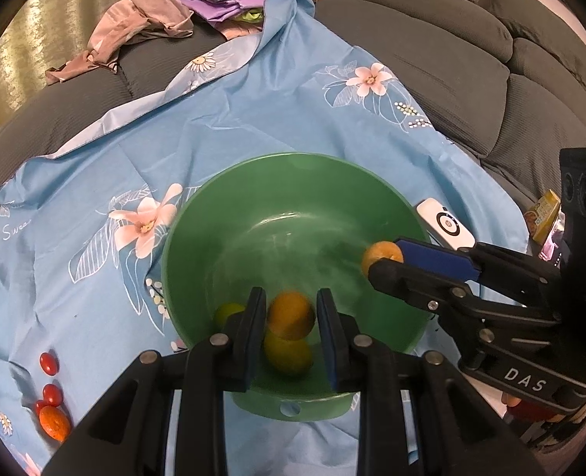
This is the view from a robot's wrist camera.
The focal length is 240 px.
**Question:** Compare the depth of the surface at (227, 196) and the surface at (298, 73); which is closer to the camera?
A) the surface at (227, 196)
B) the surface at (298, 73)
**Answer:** A

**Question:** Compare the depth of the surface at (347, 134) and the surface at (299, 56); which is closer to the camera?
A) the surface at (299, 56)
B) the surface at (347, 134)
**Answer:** B

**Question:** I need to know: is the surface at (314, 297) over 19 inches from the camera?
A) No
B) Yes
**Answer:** A

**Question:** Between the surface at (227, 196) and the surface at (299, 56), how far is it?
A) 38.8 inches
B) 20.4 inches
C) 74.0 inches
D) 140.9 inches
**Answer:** B

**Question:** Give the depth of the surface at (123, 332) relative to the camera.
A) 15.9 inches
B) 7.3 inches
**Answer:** B

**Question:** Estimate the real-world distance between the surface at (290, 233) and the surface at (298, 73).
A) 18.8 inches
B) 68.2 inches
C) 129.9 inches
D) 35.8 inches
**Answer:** A

